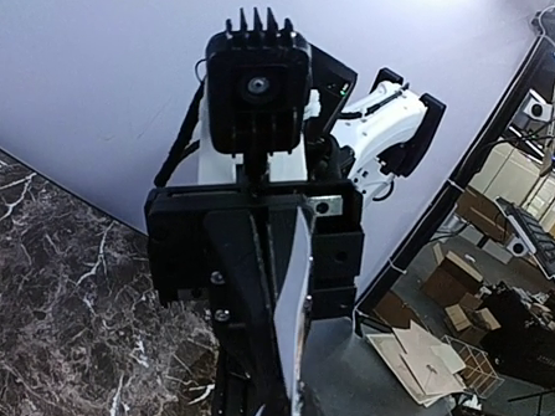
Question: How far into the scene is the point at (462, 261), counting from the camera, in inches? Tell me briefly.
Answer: The z-distance from the camera to the point at (462, 261) is 147.0 in.

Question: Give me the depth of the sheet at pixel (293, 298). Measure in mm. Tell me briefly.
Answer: Relative to the camera, the sheet at pixel (293, 298) sits at a depth of 146 mm.

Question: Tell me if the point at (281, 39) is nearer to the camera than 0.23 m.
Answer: Yes.

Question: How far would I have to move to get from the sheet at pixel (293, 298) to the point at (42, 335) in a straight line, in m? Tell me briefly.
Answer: The 3D distance between the sheet at pixel (293, 298) and the point at (42, 335) comes to 0.419 m.

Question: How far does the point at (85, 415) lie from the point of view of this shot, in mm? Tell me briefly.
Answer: Seen from the camera, the point at (85, 415) lies at a depth of 383 mm.

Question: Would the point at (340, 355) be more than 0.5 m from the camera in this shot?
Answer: Yes.

